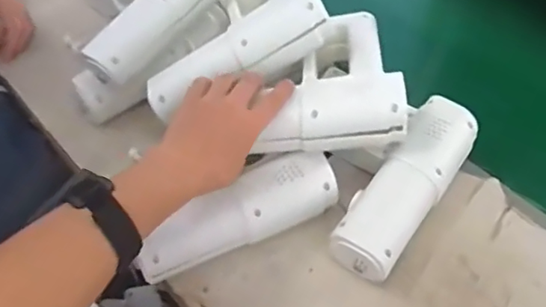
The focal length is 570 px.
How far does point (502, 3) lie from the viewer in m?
0.96

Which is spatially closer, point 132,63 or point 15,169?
point 132,63

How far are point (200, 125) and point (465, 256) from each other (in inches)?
11.48

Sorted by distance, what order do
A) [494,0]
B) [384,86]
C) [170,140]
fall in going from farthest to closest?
[494,0] → [384,86] → [170,140]

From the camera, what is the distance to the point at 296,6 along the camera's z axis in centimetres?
58.6

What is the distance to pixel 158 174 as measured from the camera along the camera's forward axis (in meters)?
0.47

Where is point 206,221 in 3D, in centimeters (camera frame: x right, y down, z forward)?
(-6.5, 6.5, 55.4)

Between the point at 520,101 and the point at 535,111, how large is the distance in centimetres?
3.3

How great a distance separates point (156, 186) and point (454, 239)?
0.30 metres

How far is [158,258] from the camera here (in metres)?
0.54

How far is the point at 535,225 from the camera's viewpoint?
1.910 feet

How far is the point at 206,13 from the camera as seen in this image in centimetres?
70.7

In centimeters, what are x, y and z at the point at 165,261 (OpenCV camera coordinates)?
(-10.2, 10.2, 54.3)

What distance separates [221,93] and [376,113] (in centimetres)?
15.1

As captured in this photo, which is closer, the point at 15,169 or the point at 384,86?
the point at 384,86

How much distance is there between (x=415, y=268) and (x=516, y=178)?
595mm

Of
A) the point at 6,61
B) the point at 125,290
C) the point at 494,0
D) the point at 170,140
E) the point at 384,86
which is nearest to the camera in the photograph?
the point at 170,140

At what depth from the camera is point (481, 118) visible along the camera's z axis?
1051 mm

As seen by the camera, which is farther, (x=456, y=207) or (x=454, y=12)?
(x=454, y=12)

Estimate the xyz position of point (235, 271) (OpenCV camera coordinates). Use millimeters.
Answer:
(-38, 119, 577)

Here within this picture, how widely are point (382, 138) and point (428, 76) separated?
527 mm

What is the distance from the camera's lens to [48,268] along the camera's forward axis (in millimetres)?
387

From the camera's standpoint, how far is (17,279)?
0.37m
